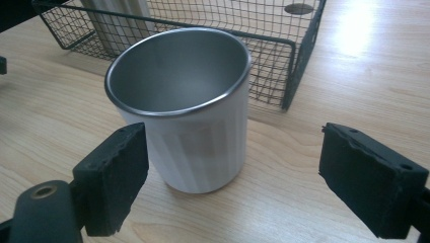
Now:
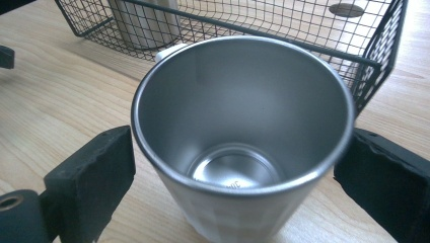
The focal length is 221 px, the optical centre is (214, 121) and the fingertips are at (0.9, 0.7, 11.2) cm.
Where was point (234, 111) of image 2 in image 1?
[189, 87]
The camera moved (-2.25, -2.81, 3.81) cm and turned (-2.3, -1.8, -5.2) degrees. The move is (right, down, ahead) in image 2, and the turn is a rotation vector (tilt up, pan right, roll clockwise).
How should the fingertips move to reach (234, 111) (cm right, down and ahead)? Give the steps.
In image 1: (189, 87)
Lens distortion: small
Without the rotation = (189, 87) rotated by (2.3, 1.8, 5.2) degrees = (199, 76)
Disparity in x = 199 - 234 = -35 px
Pixels from centre = 199 - 214 = -15 px
Depth = (focal length * move right - pixels from centre * move ahead) / disparity = (221 * (-2.25) - (-15) * 3.81) / (-35) = (-497.25 - (-57.15)) / (-35) = -440.1 / (-35) = 12.6 cm
Right of the camera = (x - centre x) * depth / focal length = (234 - 214) * 12.6 / 221 = 1.1 cm
Down from the camera = (y - centre y) * depth / focal length = (111 - 121) * 12.6 / 221 = -0.6 cm
Offset = (right, down, depth) - fingertips = (1.1, -0.6, 12.6) - (0.9, 0.7, 11.2) = (0.2, -1.3, 1.4) cm
Between the fingers? no
